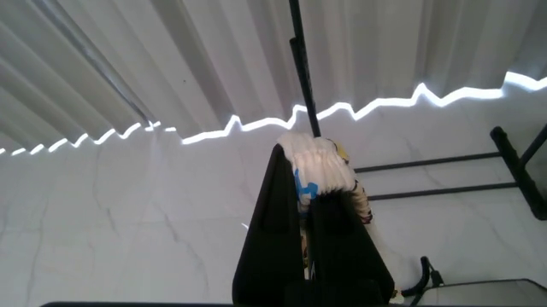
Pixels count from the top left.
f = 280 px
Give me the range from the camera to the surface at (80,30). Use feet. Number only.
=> 4.1
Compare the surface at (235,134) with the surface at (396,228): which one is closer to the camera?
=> surface at (396,228)
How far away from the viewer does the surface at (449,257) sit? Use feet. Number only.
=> 3.2
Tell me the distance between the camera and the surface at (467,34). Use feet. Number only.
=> 3.6
